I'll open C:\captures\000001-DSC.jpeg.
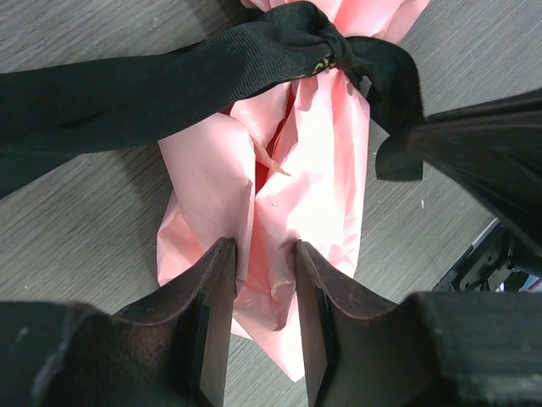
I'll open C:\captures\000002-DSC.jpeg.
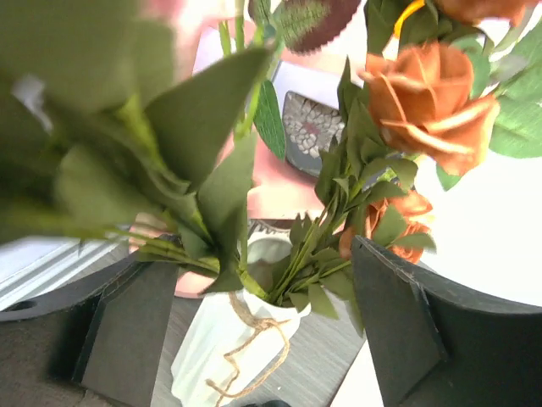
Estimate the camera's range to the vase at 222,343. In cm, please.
About 24.3 cm.

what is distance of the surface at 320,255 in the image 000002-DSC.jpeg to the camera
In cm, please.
About 20.7 cm.

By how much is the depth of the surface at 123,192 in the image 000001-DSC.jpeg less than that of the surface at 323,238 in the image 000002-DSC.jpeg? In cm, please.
3.7 cm.

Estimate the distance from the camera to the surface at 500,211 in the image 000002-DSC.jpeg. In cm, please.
About 61.3 cm.

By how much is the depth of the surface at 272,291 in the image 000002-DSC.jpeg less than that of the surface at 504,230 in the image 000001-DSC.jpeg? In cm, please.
11.5 cm.

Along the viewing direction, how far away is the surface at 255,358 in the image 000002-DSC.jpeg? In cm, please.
About 24.6 cm.

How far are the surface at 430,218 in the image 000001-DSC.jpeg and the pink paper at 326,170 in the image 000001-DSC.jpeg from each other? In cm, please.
About 19.3 cm.

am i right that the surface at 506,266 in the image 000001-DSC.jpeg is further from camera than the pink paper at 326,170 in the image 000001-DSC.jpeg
Yep.

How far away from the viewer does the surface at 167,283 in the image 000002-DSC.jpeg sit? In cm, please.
About 13.8 cm.

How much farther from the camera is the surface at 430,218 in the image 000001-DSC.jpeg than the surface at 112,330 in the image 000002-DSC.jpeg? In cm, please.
20.6 cm.

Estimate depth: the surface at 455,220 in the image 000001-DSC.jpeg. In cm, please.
About 31.5 cm.

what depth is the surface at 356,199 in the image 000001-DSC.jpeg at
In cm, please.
About 16.7 cm.

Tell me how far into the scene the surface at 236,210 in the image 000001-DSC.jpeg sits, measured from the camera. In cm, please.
About 13.8 cm.

